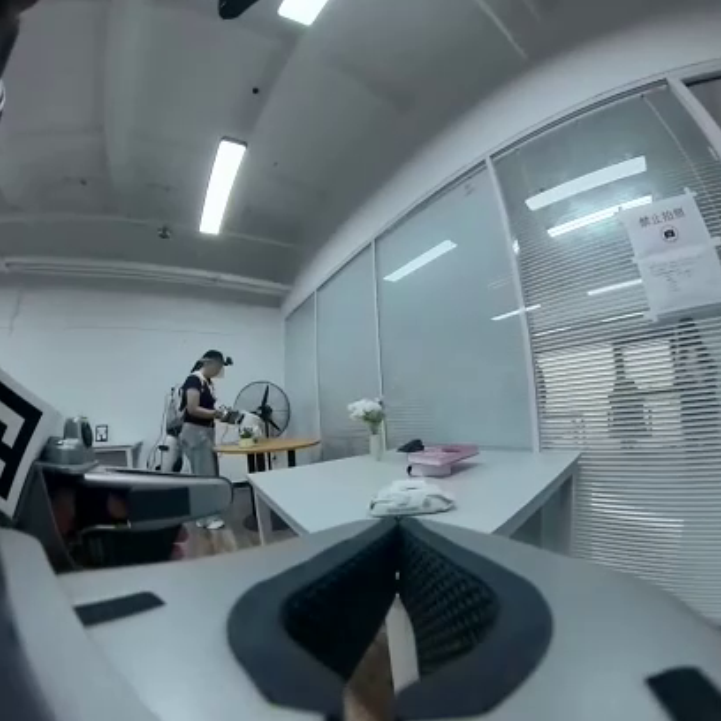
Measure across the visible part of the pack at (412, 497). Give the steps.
Physical size ~ 17.7 cm
Opposite edges: (373, 497), (449, 497)
Apparent size = 449 - 373 = 76 px
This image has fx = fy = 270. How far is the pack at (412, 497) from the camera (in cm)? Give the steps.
Depth = focal length * physical size / apparent size = 270 * 17.7 / 76 = 62.9 cm
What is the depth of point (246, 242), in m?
3.203
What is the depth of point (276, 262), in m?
3.755
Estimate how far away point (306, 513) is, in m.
0.620
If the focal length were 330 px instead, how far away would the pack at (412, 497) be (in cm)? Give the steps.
Depth = focal length * physical size / apparent size = 330 * 17.7 / 76 = 76.9 cm
